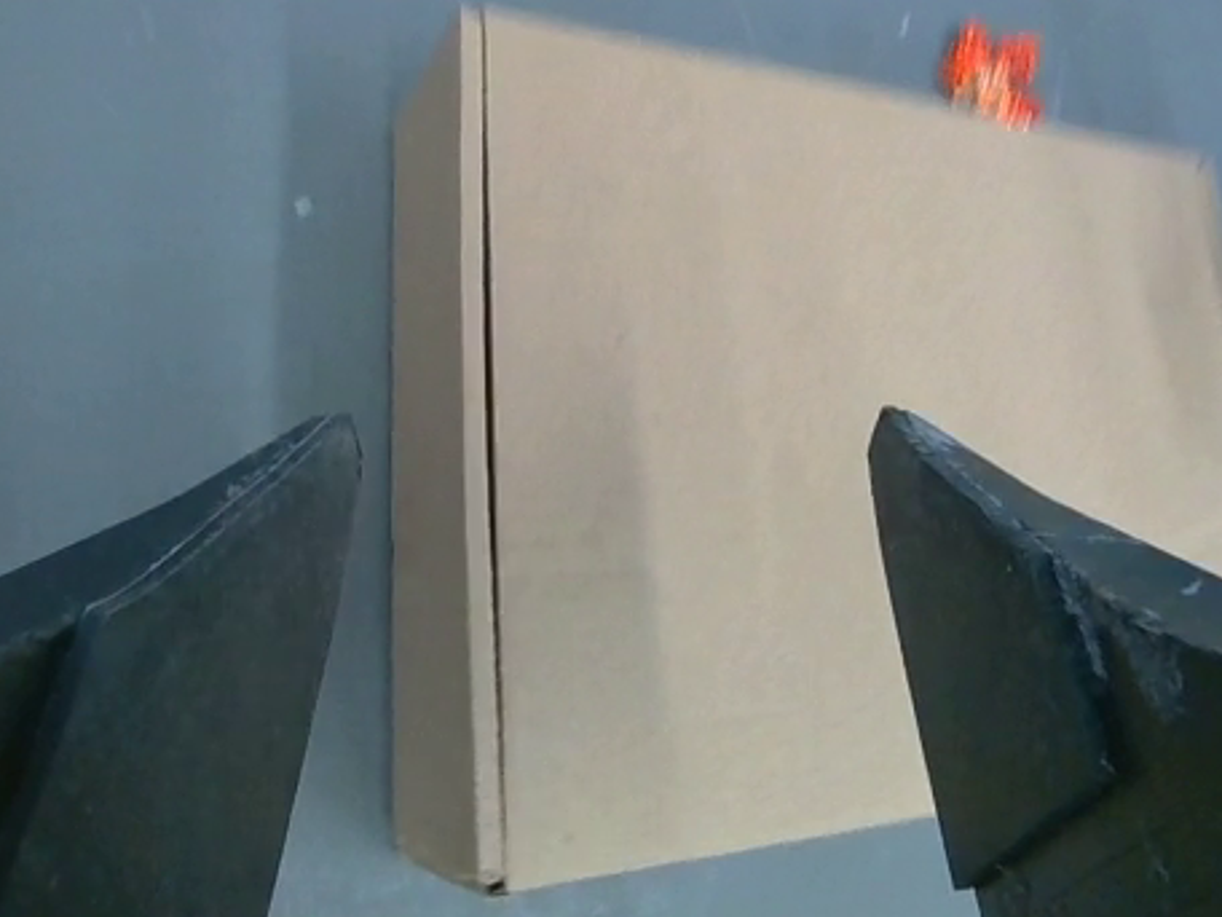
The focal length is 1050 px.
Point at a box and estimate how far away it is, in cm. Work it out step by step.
Position in the image: (676, 264)
Edge pixels: (842, 829), (847, 84)
Apparent size = √((847 − 842)² + (829 − 84)²) = 745 px
True size ≈ 18.1 cm
Depth = focal length × true size ÷ apparent size = 1050 × 18.1 ÷ 745 = 25.5 cm
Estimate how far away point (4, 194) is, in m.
0.238
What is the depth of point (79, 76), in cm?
25.2
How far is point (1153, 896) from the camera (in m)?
0.073
